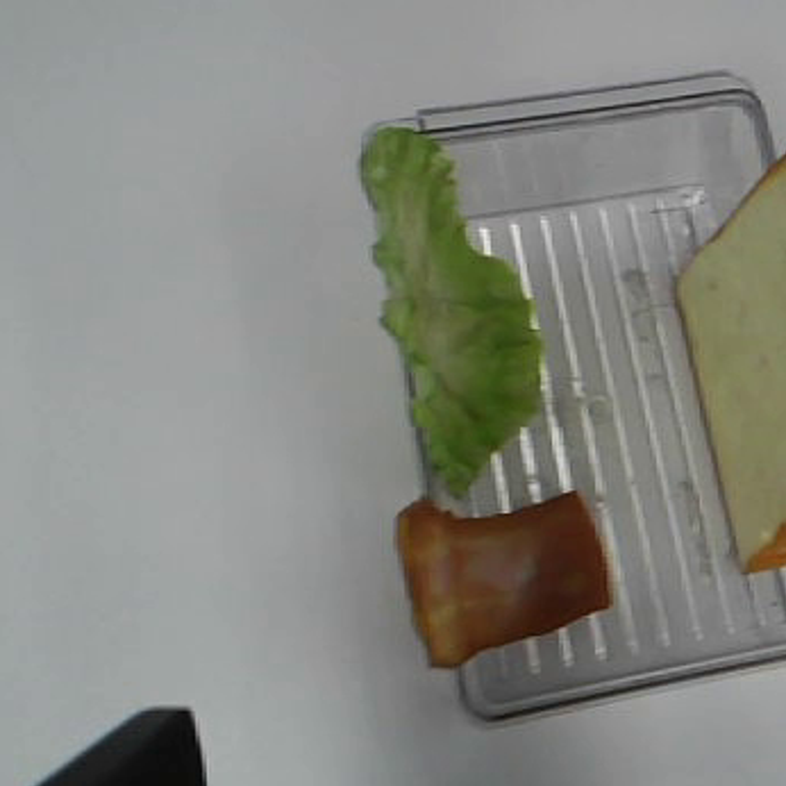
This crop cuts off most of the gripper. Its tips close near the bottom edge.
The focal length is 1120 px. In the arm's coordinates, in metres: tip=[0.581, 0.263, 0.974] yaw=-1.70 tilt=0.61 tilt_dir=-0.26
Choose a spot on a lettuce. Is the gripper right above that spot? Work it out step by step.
Lettuce: at (455, 310)
Spot straight below the gripper: (466, 769)
Offset right in the picture ≈ -0.008 m
Offset up in the picture ≈ 0.150 m
Picture right, in the arm's axes = (cos(yaw), sin(yaw)) = (cos(-1.70), sin(-1.70)) = (-0.129, -0.992)
Picture up, in the arm's axes = (-sin(yaw), cos(yaw)) = (0.992, -0.129)
Move = offset right × picture right + offset up × picture up = -0.008 × (-0.129, -0.992) + 0.150 × (0.992, -0.129) = (0.150, -0.011) m
Target = tip + move = (0.581, 0.263) + (0.150, -0.011) = (0.731, 0.252) m
Length of the move = √(0.150² + (-0.011)²) = 0.150 m
Lined up (within 0.02 m)? 0.150 ≥ 0.02, so no
